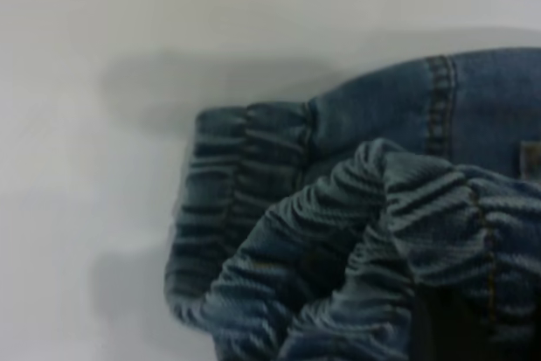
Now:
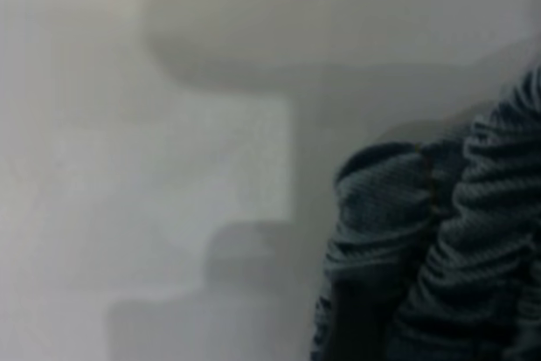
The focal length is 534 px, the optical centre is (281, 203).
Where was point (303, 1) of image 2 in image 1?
[216, 68]
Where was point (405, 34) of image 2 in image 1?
[277, 97]
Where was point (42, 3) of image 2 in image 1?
[44, 44]
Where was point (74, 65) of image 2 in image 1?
[60, 86]
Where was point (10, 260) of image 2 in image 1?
out of view
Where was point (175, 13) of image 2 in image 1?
[132, 63]
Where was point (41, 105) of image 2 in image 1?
[32, 108]
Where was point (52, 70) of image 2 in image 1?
[44, 87]
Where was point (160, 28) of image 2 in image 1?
[121, 71]
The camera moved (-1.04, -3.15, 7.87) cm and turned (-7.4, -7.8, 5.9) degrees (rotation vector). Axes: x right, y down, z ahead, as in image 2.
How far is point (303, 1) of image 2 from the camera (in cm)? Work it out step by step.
Same point in image 1: (216, 68)
Lens distortion: small
Corrected for the turn = (216, 68) rotated by (7.4, 7.8, -5.9) degrees = (270, -3)
Disparity in x = 270 - 303 = -33 px
Pixels from centre = 270 - 281 = -11 px
Depth = (focal length · move right - pixels from centre · move ahead) / disparity = (534 · (-1.04) - (-11) · 7.87) / (-33) = (-555.36 - (-86.57)) / (-33) = -468.79 / (-33) = 14.2 cm
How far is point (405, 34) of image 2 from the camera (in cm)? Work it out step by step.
Same point in image 1: (277, 97)
Lens distortion: small
Corrected for the turn = (277, 97) rotated by (7.4, 7.8, -5.9) degrees = (336, 19)
Disparity in x = 336 - 405 = -69 px
Pixels from centre = 336 - 281 = 55 px
Depth = (focal length · move right - pixels from centre · move ahead) / disparity = (534 · (-1.04) - 55 · 7.87) / (-69) = (-555.36 - 432.85) / (-69) = -988.21 / (-69) = 14.3 cm
